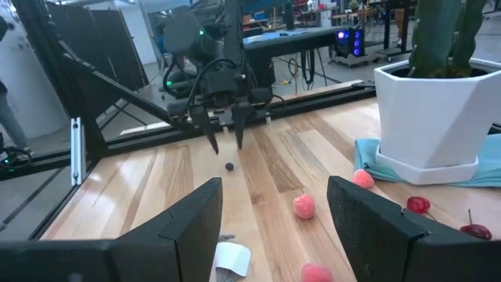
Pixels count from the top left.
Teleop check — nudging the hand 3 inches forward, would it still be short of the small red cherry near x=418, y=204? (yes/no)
Yes.
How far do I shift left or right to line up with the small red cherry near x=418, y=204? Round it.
Right: 7 inches.
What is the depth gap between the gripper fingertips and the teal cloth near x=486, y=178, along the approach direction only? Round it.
About 7 inches.
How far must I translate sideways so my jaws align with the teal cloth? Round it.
Right: 11 inches.
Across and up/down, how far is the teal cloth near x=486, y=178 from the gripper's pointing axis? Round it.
Right: 11 inches, down: 4 inches.
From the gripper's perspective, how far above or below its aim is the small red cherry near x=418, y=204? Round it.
Down: 4 inches.
